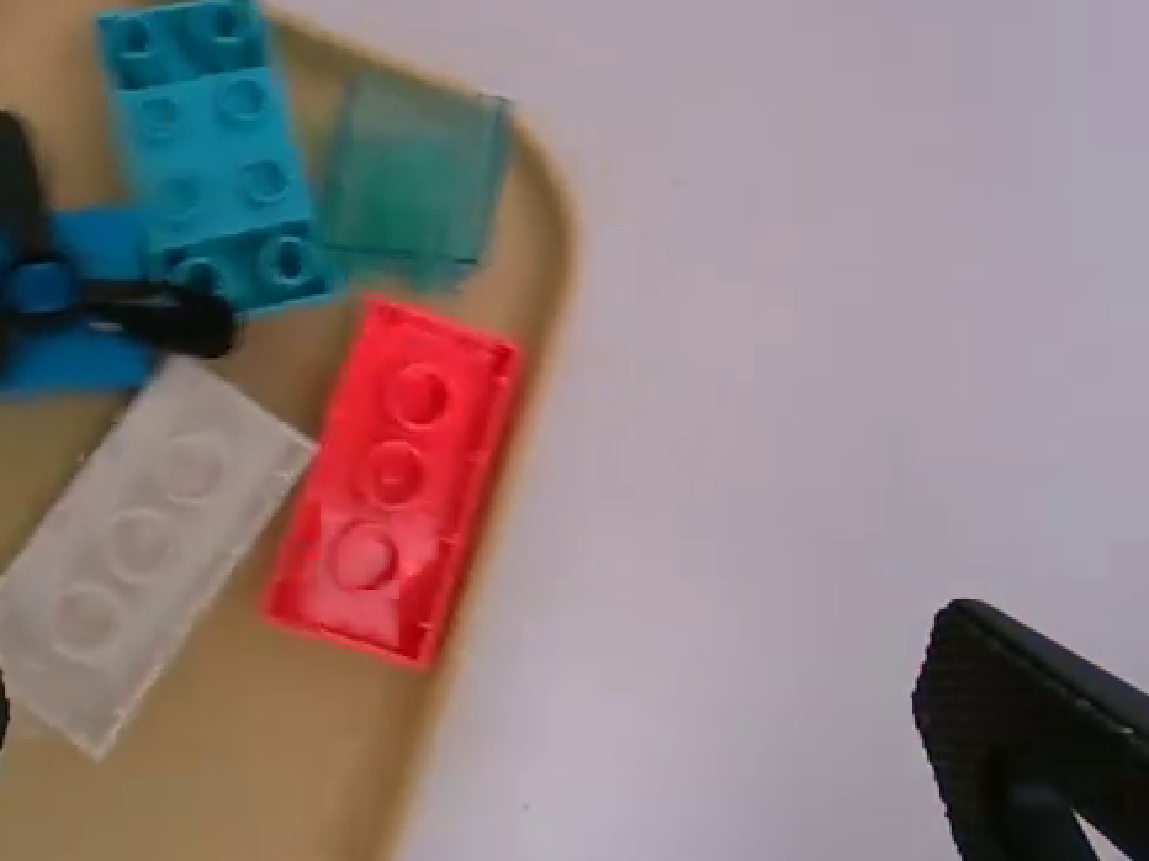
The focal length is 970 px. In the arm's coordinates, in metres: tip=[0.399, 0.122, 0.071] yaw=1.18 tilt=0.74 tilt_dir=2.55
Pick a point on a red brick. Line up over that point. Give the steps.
Red brick: at (395, 474)
Spot straight below the gripper: (375, 623)
Gap right in the picture ≈ 0.004 m
Gap up in the picture ≈ 0.028 m
Picture right, in the arm's axes = (cos(yaw), sin(yaw)) = (cos(1.18), sin(1.18)) = (0.381, 0.925)
Picture up, in the arm's axes = (-sin(yaw), cos(yaw)) = (-0.925, 0.381)
Move = gap right · picture right + gap up · picture up = 0.004 · (0.381, 0.925) + 0.028 · (-0.925, 0.381) = (-0.024, 0.014) m
Target = tip + move = (0.399, 0.122) + (-0.024, 0.014) = (0.375, 0.136) m
Distance to move = √((-0.024)² + 0.014²) = 0.028 m
Lined up before the move (within 0.02 m)? 0.028 ≥ 0.02, so no
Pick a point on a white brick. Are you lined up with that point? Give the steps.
White brick: at (149, 553)
Spot straight below the gripper: (375, 623)
Gap right in the picture ≈ -0.041 m
Gap up in the picture ≈ 0.012 m
Picture right, in the arm's axes = (cos(yaw), sin(yaw)) = (cos(1.18), sin(1.18)) = (0.381, 0.925)
Picture up, in the arm's axes = (-sin(yaw), cos(yaw)) = (-0.925, 0.381)
Move = gap right · picture right + gap up · picture up = -0.041 · (0.381, 0.925) + 0.012 · (-0.925, 0.381) = (-0.027, -0.033) m
Target = tip + move = (0.399, 0.122) + (-0.027, -0.033) = (0.372, 0.089) m
Distance to move = √((-0.027)² + (-0.033)²) = 0.043 m
Lined up (within 0.02 m)? 0.043 ≥ 0.02, so no
